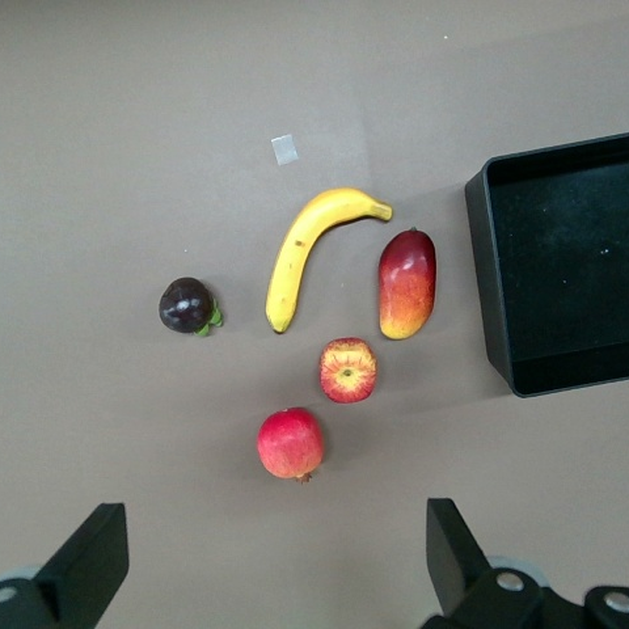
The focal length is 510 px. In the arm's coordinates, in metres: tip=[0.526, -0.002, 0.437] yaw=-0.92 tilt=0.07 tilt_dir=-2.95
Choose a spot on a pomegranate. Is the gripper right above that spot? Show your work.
Pomegranate: pixel (291, 443)
Going straight down, the gripper lands at: (314, 316)
Gap right in the picture ~ -0.027 m
Gap up in the picture ~ -0.131 m
Picture right, in the arm's axes = (cos(yaw), sin(yaw)) = (cos(-0.92), sin(-0.92)) = (0.606, -0.796)
Picture up, in the arm's axes = (-sin(yaw), cos(yaw)) = (0.796, 0.606)
Move = gap right * picture right + gap up * picture up = -0.027 * (0.606, -0.796) + (-0.131) * (0.796, 0.606) = (-0.121, -0.058) m
Target = tip + move = (0.526, -0.002) + (-0.121, -0.058) = (0.405, -0.060) m
Length of the move = sqrt((-0.121)**2 + (-0.058)**2) = 0.134 m
Lined up (within 0.02 m)? 0.134 >= 0.02, so no
